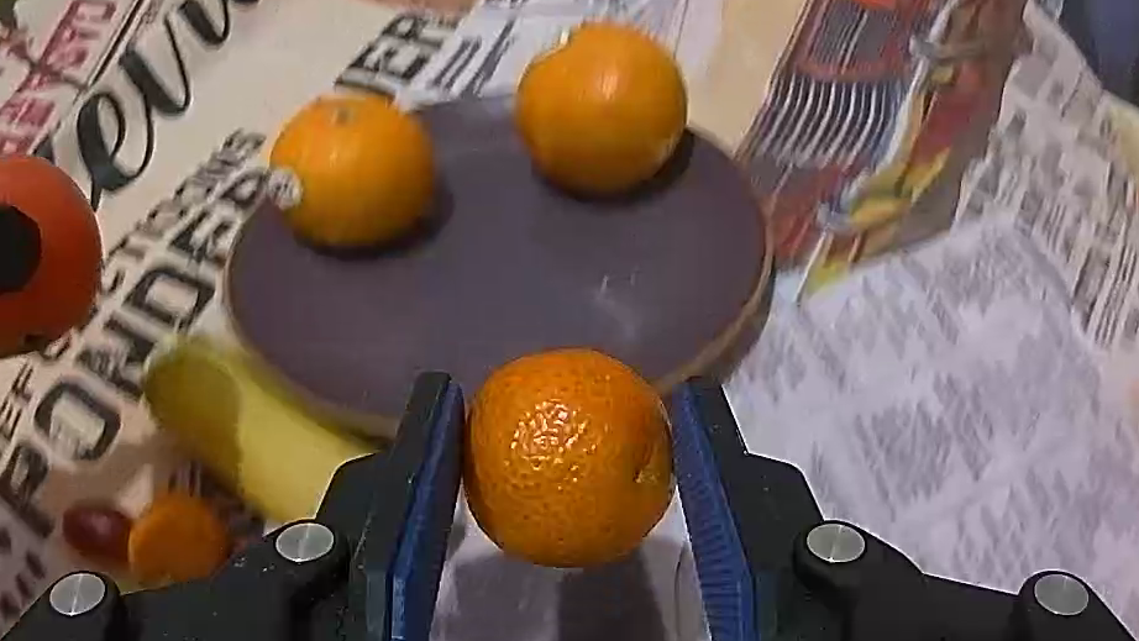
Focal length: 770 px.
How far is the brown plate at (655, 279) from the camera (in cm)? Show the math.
True size ~ 19.3 cm
Edge pixels: (227, 301), (761, 209)
Size in the image = sqrt((761 - 227)**2 + (301 - 209)**2) = 542 px
Distance from the camera = focal length * true size / size in the image = 770 * 19.3 / 542 = 27.4 cm
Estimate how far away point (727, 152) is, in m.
0.301
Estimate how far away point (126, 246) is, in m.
0.301
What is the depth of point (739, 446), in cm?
9.9
